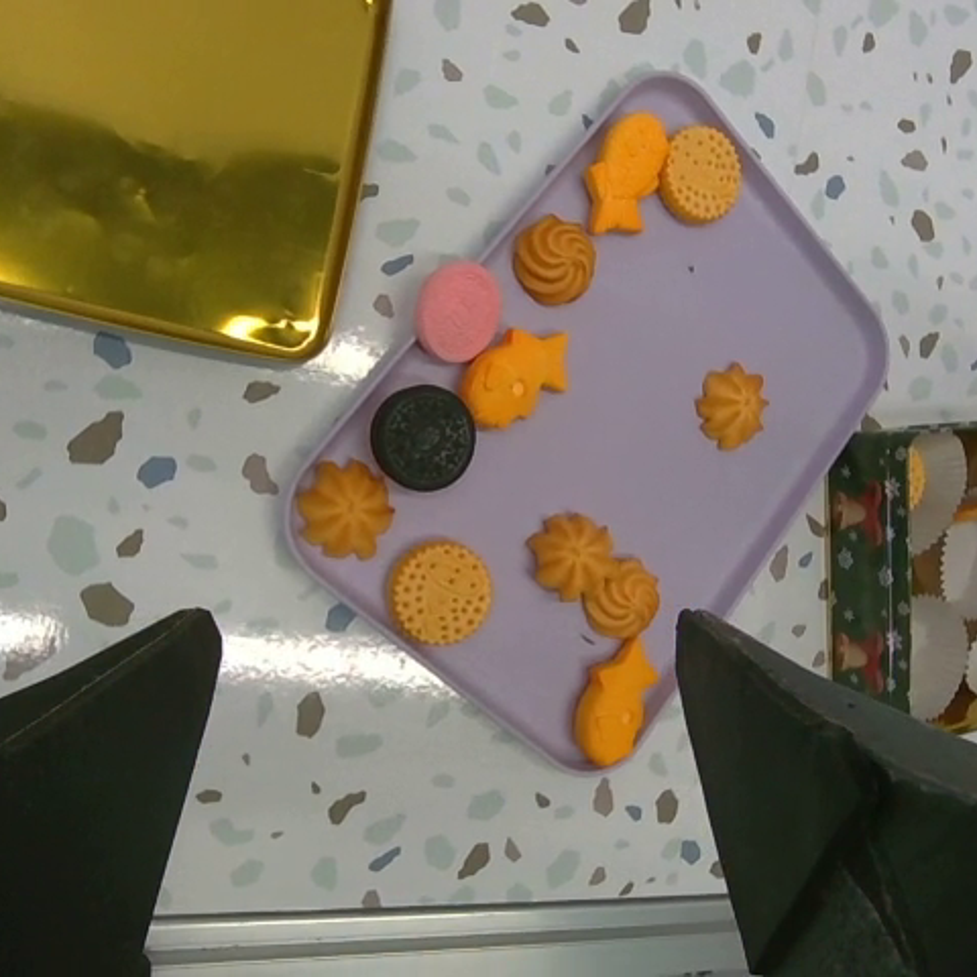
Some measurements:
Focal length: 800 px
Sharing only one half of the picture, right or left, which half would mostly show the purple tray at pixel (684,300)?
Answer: right
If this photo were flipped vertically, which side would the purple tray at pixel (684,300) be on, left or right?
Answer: right
